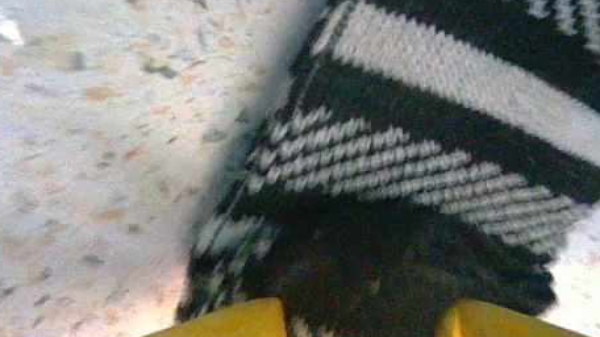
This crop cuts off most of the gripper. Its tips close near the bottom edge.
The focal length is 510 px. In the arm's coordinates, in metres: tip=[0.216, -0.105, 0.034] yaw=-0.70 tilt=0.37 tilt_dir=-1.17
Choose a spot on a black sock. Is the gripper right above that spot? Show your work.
Black sock: pixel (492, 74)
Going straight down, the gripper lands at: (353, 289)
Error right in the image ≈ 0.031 m
Error up in the image ≈ 0.036 m
Image right, in the arm's axes = (cos(yaw), sin(yaw)) = (cos(-0.70), sin(-0.70)) = (0.765, -0.644)
Image up, in the arm's axes = (-sin(yaw), cos(yaw)) = (0.644, 0.765)
Move = error right × image right + error up × image up = 0.031 × (0.765, -0.644) + 0.036 × (0.644, 0.765) = (0.047, 0.008) m
Goal = tip + move = (0.216, -0.105) + (0.047, 0.008) = (0.263, -0.097) m
Distance to move = √(0.047² + 0.008²) = 0.048 m
Lined up (within 0.02 m)? 0.048 ≥ 0.02, so no
